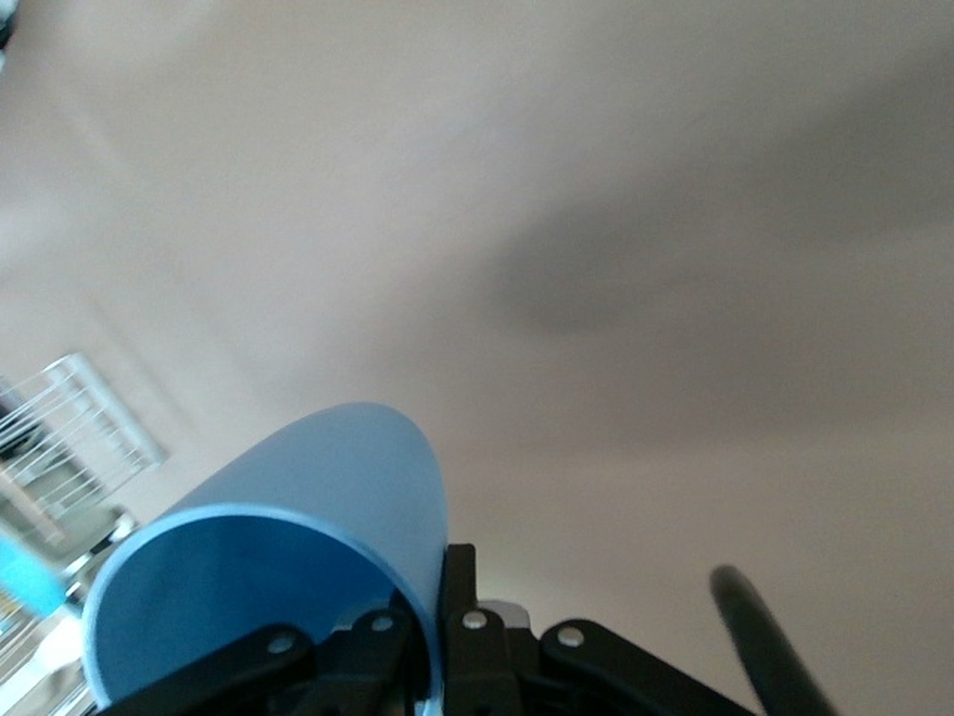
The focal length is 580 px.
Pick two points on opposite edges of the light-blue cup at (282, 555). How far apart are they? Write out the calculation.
True span ≈ 6.9 cm
Edge pixels: (116, 552), (441, 558)
Span in pixels = √((441 − 116)² + (558 − 552)²) = 325 px
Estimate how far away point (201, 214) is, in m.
0.549
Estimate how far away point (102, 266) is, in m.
0.710
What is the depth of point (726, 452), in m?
0.401
